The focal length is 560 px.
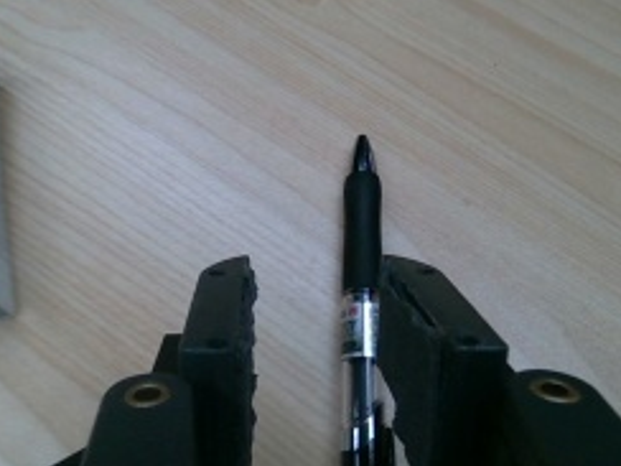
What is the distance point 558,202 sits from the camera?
18.9cm

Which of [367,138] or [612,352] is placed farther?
[367,138]

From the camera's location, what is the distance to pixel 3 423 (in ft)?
0.453

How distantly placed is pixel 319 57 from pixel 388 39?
0.028 metres

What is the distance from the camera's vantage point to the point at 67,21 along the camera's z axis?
199 millimetres

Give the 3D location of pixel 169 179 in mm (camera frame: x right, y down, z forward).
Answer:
(-45, -17, 176)

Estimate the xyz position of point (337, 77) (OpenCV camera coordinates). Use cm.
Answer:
(0.9, -5.5, 20.1)

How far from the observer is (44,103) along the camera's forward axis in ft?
0.599

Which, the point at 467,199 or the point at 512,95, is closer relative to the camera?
the point at 467,199

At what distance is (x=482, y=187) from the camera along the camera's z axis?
0.617 ft

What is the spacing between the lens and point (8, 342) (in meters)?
0.147

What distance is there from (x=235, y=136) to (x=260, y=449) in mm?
100

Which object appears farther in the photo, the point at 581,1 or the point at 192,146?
the point at 581,1

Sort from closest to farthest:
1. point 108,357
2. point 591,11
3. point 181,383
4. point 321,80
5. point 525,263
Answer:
point 181,383
point 108,357
point 525,263
point 321,80
point 591,11

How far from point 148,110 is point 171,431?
147 millimetres

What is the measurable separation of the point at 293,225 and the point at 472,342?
0.342 ft

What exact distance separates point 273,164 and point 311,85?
3.6 cm

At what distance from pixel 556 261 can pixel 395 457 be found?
8.1 centimetres

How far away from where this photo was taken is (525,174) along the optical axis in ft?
0.631

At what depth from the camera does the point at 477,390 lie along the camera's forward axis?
7.3cm

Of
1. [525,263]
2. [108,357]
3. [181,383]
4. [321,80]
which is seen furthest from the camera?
[321,80]

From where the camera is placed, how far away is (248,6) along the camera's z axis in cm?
21.1

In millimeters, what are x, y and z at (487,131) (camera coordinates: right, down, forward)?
(61, -35, 198)
